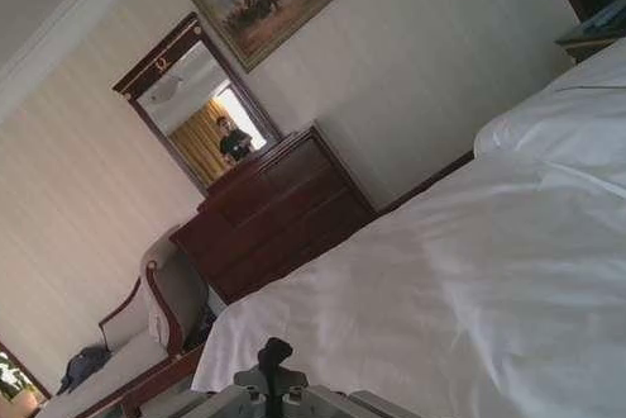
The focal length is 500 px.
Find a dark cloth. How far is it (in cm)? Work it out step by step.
Pixel: (92, 357)
Endpoints: (61, 383), (104, 349)
Size in pixels = √((104 − 61)² + (383 − 349)²) = 55 px
Real size ≈ 44.8 cm
Distance = focal length × real size ÷ size in pixels = 500 × 44.8 ÷ 55 = 407.3 cm
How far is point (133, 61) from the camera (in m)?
3.39
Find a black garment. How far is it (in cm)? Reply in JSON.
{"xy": [230, 145], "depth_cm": 345.8}
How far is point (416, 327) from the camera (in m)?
0.87
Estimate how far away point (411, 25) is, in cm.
306.3
